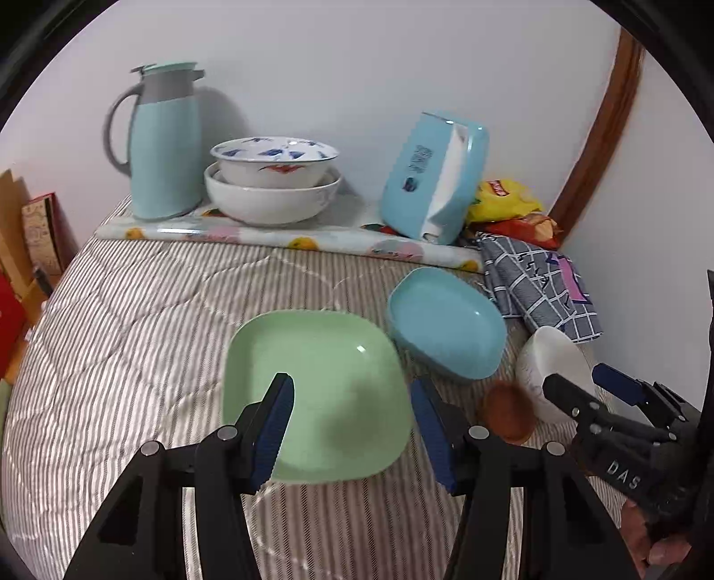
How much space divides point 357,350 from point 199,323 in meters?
0.161

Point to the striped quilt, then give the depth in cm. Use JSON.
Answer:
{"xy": [134, 334], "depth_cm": 21.6}

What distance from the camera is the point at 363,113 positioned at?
1.262 ft

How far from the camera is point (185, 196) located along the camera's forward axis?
1.095 feet

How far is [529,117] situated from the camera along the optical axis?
380 millimetres

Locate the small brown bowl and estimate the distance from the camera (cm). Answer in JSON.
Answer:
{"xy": [509, 413], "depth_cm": 24.5}

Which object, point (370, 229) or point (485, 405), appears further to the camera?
point (370, 229)

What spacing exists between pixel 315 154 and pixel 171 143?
22.5 centimetres

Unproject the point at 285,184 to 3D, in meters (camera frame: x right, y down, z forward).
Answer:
(-0.081, -0.151, 0.298)

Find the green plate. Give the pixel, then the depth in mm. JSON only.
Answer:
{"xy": [317, 398], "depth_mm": 221}

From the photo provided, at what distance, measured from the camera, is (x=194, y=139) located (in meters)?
0.292

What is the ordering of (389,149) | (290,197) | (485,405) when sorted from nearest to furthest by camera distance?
(485,405) < (290,197) < (389,149)

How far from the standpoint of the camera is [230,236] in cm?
31.5

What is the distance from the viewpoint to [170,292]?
10.24 inches

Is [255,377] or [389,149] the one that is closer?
[255,377]

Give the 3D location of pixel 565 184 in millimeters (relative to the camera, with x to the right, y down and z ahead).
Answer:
(551, -326, 499)

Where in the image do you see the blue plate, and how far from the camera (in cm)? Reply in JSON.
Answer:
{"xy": [446, 321], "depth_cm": 31.9}

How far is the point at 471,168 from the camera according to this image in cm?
28.0

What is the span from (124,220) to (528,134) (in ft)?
2.556

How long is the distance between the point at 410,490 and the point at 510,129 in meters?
0.630

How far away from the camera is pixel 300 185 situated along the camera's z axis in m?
0.312

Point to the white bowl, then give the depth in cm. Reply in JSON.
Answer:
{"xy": [556, 367], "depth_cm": 28.2}
